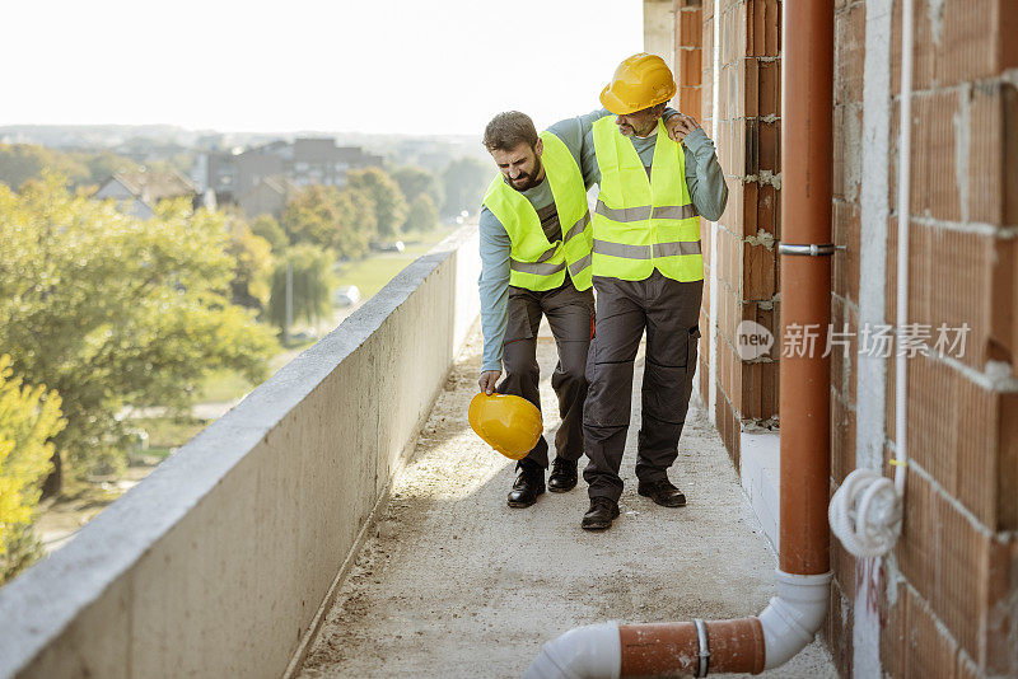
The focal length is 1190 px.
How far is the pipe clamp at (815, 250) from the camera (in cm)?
318.4
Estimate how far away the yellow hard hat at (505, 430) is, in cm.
476.2
